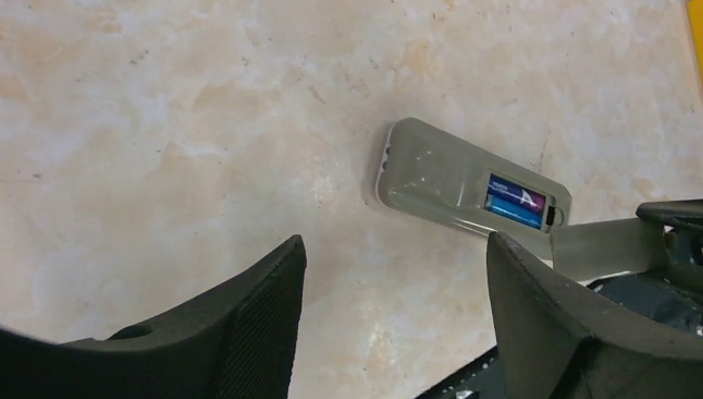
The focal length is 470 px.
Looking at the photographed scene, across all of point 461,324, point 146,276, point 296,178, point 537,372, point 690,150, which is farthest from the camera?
point 690,150

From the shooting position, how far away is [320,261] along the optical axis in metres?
0.24

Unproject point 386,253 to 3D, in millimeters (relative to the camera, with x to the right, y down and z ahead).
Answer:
(19, 29, 252)

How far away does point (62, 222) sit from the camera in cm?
19.5

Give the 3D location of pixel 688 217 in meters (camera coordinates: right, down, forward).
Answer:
(0.130, 0.007, 0.169)

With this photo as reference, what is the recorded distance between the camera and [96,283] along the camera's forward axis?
0.652 ft

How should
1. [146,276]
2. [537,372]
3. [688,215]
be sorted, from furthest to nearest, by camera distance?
1. [146,276]
2. [688,215]
3. [537,372]

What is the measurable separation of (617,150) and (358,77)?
21.6 centimetres

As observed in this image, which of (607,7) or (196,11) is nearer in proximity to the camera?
(196,11)

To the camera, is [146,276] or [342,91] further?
[342,91]

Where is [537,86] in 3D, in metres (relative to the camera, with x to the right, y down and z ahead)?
(0.126, -0.076, 0.304)

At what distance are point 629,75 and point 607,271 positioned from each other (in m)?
0.23

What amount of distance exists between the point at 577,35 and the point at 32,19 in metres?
0.32

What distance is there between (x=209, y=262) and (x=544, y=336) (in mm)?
162

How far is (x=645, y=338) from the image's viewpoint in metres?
0.07

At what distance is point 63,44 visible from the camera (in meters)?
0.20

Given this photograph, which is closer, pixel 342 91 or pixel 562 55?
pixel 342 91

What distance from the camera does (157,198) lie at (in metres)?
0.21

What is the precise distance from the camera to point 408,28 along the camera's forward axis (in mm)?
265

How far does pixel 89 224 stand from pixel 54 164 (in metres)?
0.03

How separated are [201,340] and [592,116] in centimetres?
33.2

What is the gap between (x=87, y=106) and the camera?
200mm

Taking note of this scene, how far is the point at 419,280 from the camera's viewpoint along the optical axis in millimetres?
259
